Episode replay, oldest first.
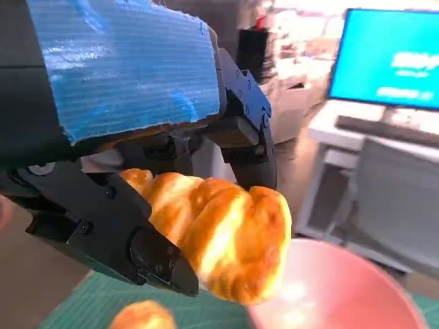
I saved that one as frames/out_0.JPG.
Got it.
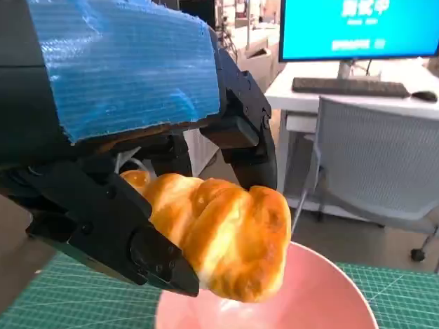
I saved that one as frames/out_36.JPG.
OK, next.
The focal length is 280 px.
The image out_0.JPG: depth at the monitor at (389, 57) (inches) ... 38
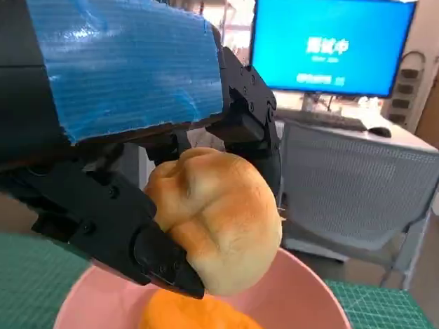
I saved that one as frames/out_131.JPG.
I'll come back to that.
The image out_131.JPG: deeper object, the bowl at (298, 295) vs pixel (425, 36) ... pixel (425, 36)
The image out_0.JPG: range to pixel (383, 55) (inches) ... 38
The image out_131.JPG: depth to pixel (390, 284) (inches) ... 49
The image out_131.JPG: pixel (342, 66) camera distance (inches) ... 38
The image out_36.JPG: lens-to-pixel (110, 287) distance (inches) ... 15
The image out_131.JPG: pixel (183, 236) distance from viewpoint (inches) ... 4
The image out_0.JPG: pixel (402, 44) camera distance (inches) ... 37
